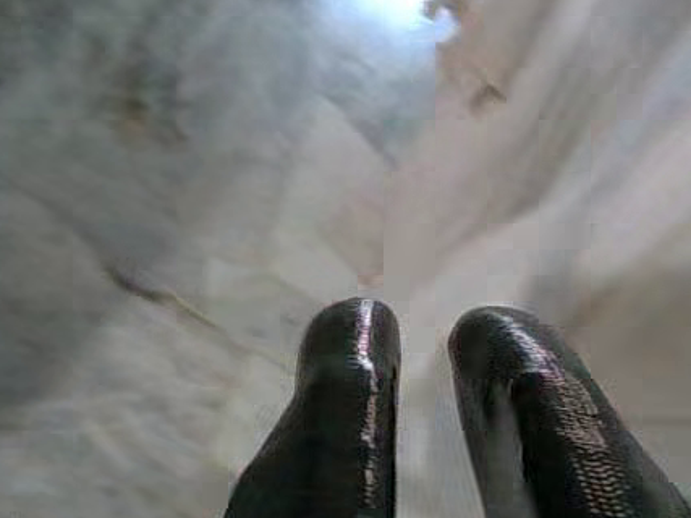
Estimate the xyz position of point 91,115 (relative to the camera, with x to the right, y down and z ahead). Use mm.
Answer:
(-357, -201, 957)

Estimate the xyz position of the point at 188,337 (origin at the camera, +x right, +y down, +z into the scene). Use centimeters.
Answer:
(-20.3, 10.3, 85.7)

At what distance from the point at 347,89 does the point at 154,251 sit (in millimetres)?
503

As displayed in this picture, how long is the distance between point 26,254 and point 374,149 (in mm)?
576

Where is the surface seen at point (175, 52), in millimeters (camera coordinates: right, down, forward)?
(-268, -327, 1075)

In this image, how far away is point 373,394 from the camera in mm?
77

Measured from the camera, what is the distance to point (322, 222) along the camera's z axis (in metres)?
1.023

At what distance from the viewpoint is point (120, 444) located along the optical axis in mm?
776

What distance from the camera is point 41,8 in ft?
3.325

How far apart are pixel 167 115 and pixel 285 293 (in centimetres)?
32.6

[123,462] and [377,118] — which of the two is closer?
[123,462]

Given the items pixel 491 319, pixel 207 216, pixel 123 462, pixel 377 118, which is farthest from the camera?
pixel 377 118

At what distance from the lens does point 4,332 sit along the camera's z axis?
83.2 cm

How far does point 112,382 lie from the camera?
32.11 inches

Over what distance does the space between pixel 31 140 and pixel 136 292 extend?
0.844ft

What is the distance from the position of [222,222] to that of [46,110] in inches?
11.11

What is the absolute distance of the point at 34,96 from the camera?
3.093 ft

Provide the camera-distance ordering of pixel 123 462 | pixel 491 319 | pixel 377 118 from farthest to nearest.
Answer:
pixel 377 118, pixel 123 462, pixel 491 319

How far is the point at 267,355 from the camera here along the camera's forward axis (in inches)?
34.56

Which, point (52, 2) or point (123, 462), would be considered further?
point (52, 2)

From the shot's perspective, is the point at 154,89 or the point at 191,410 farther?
the point at 154,89

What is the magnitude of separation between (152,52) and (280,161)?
0.848 ft

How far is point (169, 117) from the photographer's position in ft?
3.290
